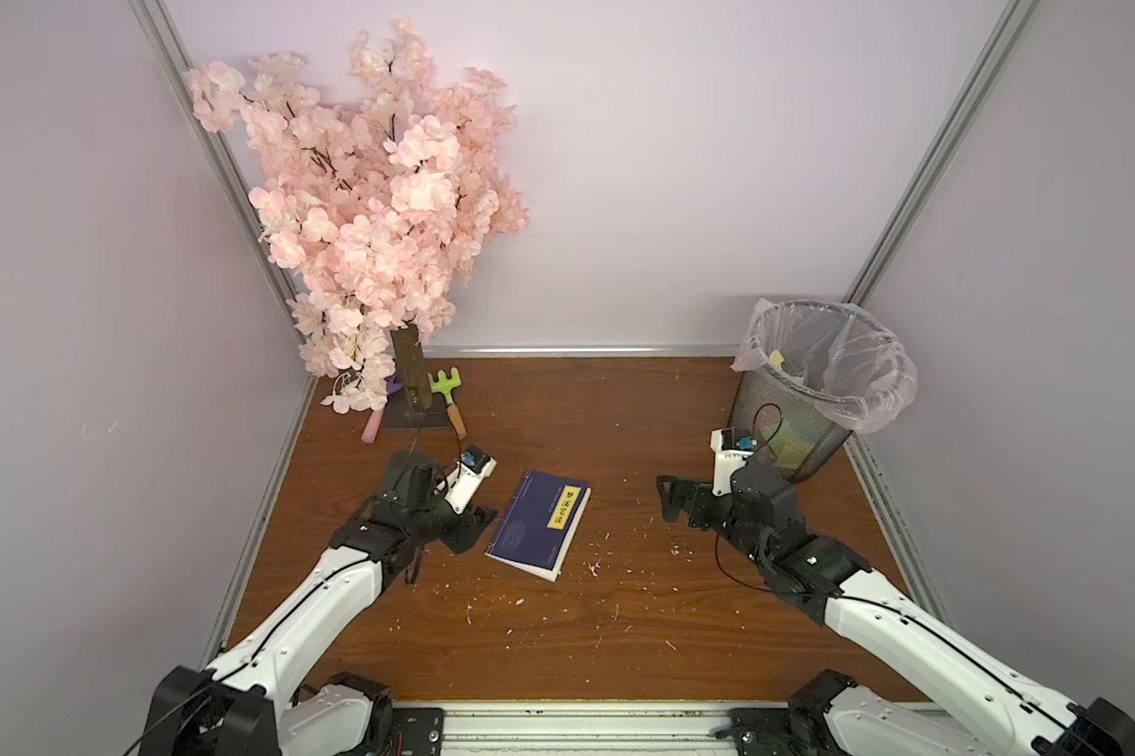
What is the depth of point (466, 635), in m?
0.847
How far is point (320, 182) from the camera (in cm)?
77.1
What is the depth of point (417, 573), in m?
0.743
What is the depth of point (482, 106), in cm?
78.4
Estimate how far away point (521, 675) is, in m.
0.809
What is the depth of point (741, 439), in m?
0.704
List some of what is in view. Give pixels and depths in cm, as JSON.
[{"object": "pink artificial cherry blossom tree", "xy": [389, 193], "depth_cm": 63.1}, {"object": "green rake with wooden handle", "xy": [444, 383], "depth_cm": 116.0}, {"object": "dark metal tree base plate", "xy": [404, 409], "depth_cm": 113.1}, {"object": "clear plastic bin liner", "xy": [848, 365], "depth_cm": 93.6}, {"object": "purple rake with pink handle", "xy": [370, 431], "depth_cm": 107.5}]
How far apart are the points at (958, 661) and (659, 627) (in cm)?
44.8
